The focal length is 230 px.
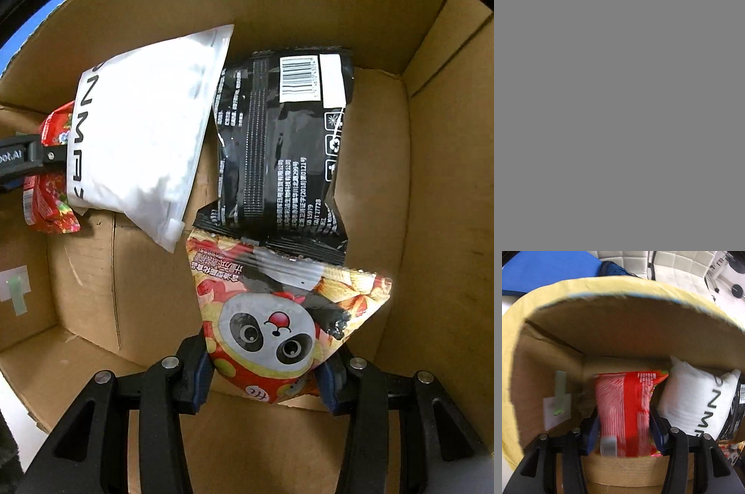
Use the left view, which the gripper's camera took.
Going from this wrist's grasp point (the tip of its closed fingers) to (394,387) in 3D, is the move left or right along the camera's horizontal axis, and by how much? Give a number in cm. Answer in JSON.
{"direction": "right", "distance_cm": 3.9}

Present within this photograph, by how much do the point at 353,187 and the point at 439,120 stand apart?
2.61 inches

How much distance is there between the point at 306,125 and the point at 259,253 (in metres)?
0.061

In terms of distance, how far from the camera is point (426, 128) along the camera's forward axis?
91mm

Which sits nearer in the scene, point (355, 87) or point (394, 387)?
point (394, 387)

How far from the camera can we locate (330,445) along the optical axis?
103mm

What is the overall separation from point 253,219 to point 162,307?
103 millimetres

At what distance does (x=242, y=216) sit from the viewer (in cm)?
10.9

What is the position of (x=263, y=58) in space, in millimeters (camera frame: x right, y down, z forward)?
(6, -100, 95)

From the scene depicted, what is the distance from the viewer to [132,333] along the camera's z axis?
0.174 metres

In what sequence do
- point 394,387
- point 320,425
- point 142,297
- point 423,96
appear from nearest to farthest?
point 394,387 → point 423,96 → point 320,425 → point 142,297

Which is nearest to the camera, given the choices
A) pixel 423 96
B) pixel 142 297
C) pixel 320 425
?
pixel 423 96

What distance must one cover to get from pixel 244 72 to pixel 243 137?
3.9 centimetres

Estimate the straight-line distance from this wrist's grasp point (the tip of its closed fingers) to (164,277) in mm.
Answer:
77

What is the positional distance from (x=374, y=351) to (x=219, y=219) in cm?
13.1

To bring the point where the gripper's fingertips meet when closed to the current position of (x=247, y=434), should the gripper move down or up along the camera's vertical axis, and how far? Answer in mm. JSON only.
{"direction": "down", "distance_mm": 82}

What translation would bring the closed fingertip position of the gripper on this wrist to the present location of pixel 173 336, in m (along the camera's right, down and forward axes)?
(-0.067, 0.027, 0.036)

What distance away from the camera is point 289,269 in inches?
3.23

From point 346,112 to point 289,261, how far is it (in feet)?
0.335

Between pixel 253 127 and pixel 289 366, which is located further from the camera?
pixel 253 127

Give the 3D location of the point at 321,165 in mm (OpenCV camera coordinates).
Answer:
(33, -36, 96)

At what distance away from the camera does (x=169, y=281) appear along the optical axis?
15.8cm

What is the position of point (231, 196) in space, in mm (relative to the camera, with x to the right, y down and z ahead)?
(-7, -23, 109)

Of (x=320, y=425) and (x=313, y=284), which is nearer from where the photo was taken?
(x=313, y=284)

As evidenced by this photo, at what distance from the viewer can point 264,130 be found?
0.099 meters

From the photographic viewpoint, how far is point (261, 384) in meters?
0.071

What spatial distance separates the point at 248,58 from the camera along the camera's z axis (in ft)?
0.320
